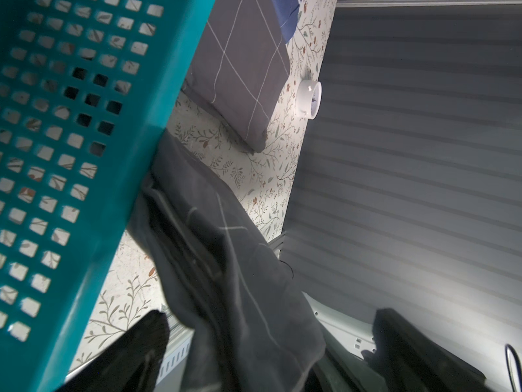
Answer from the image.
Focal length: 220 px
[INFO] move to the teal basket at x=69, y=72 in tool frame: Left: 10.4 centimeters, up: 9.0 centimeters, forward: 6.7 centimeters
